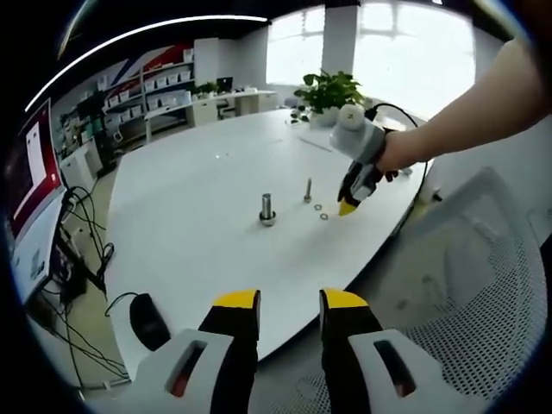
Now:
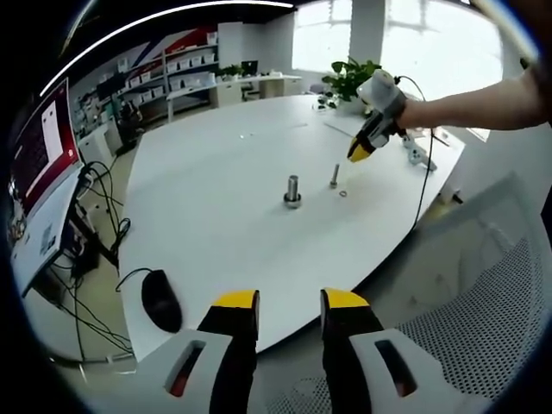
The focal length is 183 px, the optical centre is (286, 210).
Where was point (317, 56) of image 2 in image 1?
[291, 69]
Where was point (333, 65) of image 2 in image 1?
[304, 78]
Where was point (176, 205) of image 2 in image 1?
[156, 229]
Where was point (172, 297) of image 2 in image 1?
[159, 320]
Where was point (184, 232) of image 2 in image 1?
[165, 255]
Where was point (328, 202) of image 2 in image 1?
[303, 216]
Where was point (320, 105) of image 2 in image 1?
[293, 120]
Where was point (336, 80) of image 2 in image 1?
[308, 93]
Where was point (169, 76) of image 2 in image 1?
[147, 95]
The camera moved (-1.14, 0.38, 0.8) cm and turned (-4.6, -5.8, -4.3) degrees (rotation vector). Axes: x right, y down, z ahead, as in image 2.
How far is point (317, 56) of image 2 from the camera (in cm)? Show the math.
In image 1: (291, 69)
Lens distortion: too large to triangulate
Depth by eye ≈ 274.7 cm
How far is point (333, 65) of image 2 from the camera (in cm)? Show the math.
In image 1: (304, 78)
Lens distortion: too large to triangulate
Depth by eye ≈ 79.0 cm
